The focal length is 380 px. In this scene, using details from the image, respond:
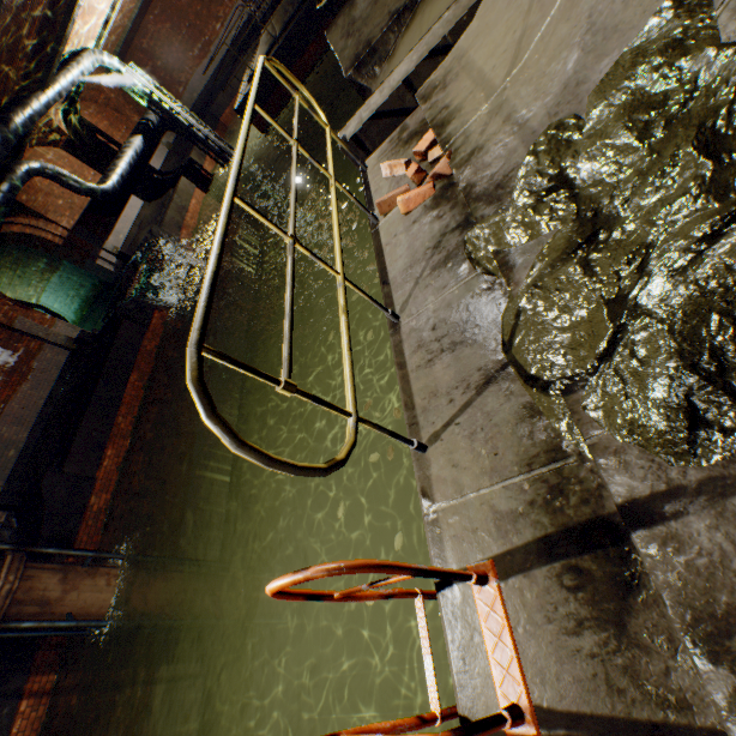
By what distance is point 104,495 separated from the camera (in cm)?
941

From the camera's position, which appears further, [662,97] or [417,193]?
[417,193]

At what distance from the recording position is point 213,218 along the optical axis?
59.1 feet

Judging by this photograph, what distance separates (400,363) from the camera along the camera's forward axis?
249 centimetres

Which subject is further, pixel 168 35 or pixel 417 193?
pixel 168 35

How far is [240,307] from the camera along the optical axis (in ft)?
54.4

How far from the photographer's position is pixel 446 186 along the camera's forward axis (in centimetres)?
294

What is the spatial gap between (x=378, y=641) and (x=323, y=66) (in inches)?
676

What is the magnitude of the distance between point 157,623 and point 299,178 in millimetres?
21998

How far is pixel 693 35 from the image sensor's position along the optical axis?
1498mm

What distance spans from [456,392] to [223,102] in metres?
27.1

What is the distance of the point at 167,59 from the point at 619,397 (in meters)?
30.5

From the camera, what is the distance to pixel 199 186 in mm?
18423

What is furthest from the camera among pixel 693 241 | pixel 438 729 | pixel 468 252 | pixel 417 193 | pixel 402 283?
pixel 438 729

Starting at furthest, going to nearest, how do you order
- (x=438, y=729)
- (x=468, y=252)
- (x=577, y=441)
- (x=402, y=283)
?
(x=438, y=729), (x=402, y=283), (x=468, y=252), (x=577, y=441)

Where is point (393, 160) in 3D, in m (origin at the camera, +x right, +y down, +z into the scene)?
(0.25, -2.02, 3.73)

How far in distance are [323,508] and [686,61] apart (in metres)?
10.3

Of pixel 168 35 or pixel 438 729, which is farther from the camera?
pixel 168 35

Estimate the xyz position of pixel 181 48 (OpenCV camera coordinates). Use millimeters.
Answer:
(-10686, -18322, 22126)

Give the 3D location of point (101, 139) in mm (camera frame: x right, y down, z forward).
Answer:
(-12631, -10818, 18287)

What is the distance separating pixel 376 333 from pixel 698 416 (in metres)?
10.7

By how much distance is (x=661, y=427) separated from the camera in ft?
3.98

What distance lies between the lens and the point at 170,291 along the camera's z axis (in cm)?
1426
